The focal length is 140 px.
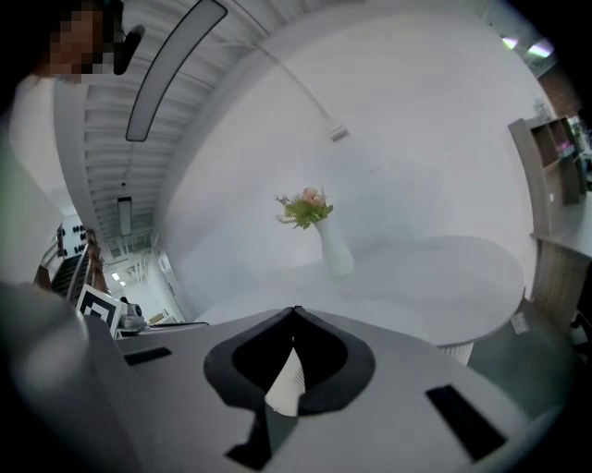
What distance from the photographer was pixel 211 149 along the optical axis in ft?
3.465

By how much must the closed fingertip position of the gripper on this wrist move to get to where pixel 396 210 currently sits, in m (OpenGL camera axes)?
(0.484, 0.184, -0.466)

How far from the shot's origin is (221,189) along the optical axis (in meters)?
1.131

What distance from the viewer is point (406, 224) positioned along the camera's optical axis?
56.3 cm

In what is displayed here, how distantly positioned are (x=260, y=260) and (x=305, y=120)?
3.381 feet

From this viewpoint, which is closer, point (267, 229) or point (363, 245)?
point (363, 245)

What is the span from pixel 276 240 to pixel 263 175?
1.520 ft

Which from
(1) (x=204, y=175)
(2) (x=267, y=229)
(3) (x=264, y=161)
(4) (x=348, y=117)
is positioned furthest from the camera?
(1) (x=204, y=175)

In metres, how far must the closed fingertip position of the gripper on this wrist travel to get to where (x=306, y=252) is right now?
0.788

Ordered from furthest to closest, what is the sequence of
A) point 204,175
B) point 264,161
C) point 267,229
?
1. point 204,175
2. point 267,229
3. point 264,161

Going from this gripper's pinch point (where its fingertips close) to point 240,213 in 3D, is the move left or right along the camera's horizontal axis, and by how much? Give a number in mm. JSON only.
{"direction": "left", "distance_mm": 448}

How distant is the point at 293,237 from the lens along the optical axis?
913mm

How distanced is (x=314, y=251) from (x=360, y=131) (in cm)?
70.0

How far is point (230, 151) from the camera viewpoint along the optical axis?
95.4cm

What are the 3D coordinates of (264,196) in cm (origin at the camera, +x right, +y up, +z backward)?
(-21.6, 28.6, -92.6)

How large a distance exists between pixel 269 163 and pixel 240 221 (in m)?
0.536

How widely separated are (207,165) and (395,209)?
1.553 metres

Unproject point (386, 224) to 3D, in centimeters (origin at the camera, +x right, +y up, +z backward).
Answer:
(44.4, 6.8, -61.4)

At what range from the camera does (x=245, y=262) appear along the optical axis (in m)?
1.258

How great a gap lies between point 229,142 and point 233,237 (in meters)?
0.821

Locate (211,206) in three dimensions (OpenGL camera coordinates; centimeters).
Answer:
(-86.0, 32.1, -128.6)

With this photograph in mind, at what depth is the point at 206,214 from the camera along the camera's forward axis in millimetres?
1376

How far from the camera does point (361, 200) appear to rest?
2.109 feet

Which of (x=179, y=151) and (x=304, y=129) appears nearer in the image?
(x=304, y=129)

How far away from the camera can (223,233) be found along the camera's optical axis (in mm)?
1297
